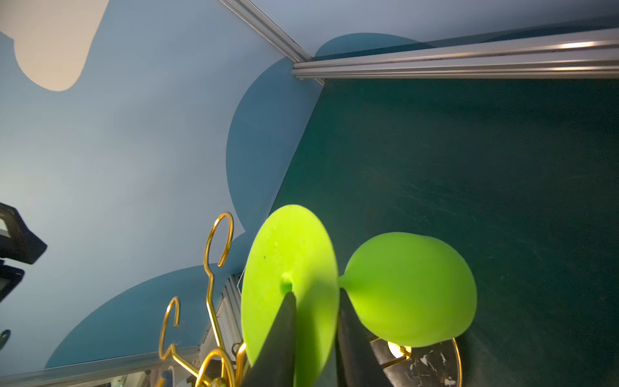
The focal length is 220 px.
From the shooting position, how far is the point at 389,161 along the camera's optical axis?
0.438 m

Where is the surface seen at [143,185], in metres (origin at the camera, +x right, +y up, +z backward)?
(-0.434, -0.020, -0.562)

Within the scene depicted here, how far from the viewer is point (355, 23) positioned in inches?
16.61

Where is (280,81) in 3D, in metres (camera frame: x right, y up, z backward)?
(-0.097, 0.277, -0.668)

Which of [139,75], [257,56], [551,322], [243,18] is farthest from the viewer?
[257,56]

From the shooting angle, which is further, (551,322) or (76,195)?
(76,195)

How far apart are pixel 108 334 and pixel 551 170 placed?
3.438 ft

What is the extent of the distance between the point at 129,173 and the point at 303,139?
462mm

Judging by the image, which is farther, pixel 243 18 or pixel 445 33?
pixel 243 18

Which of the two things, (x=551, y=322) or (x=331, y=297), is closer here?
(x=331, y=297)

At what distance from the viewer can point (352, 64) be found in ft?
1.605

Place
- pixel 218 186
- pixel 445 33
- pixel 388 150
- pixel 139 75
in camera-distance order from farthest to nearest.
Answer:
pixel 218 186
pixel 139 75
pixel 388 150
pixel 445 33

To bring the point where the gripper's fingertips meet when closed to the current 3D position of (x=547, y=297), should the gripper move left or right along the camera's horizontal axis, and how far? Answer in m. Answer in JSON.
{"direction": "right", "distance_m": 0.264}

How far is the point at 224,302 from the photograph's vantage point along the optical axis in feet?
2.518

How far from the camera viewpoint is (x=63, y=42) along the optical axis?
0.417 m

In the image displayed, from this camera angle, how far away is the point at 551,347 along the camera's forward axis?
0.231 metres

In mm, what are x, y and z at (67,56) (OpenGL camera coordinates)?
(-480, 221, -425)

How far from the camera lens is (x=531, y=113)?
29.5 cm

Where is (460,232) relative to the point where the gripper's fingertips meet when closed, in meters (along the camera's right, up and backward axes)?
(0.218, -0.025, -0.222)

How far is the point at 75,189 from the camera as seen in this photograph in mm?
493

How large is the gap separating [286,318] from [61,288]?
78.9 centimetres

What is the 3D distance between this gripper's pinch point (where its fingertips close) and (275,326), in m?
0.023

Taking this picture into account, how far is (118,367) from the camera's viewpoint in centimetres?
65.7

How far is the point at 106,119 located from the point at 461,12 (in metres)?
0.698

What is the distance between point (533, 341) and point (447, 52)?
1.179 feet

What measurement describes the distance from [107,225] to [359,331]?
715mm

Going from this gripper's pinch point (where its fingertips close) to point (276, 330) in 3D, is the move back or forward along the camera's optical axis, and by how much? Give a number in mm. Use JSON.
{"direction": "back", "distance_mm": 22}
